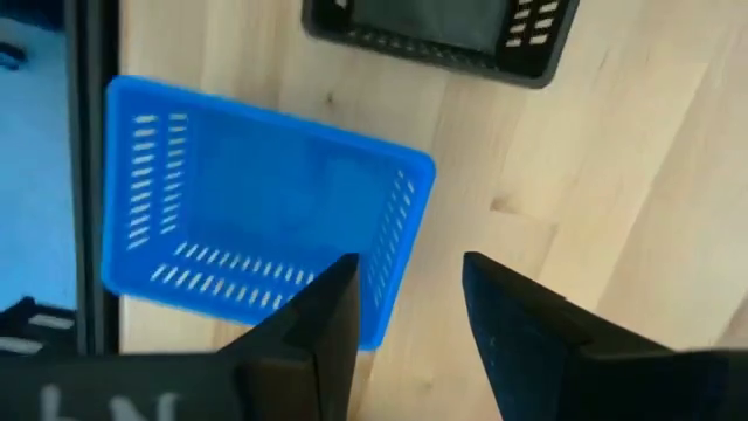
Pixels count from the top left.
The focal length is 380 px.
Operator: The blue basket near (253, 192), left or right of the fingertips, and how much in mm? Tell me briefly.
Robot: Probably 88 mm left.
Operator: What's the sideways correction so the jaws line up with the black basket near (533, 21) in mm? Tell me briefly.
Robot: 64 mm right, approximately.
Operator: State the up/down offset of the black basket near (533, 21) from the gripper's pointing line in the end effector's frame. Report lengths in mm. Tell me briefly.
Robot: Target offset 76 mm up.
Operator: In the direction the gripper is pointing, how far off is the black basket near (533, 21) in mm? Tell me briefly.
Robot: It's 102 mm.
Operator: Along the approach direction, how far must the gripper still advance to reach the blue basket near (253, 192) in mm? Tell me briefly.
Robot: Something like 137 mm.
